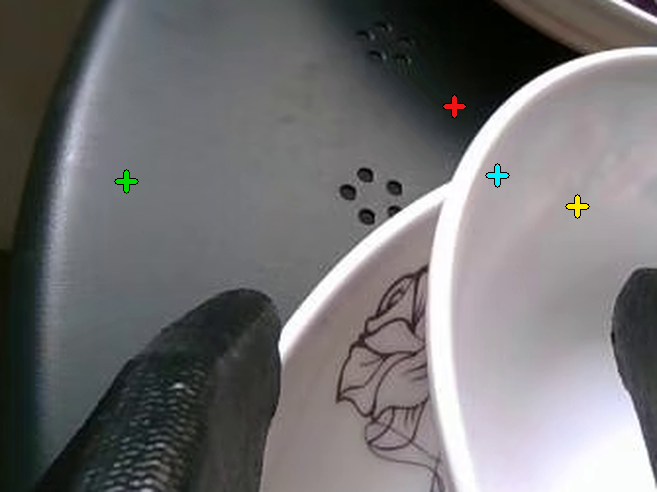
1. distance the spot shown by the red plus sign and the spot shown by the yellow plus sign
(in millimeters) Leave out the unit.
53
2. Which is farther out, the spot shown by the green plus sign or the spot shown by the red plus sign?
spot shown by the red plus sign
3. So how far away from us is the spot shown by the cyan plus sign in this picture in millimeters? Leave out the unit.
126
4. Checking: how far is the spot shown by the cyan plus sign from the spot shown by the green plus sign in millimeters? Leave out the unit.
75
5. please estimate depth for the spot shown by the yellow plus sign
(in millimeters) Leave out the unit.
150
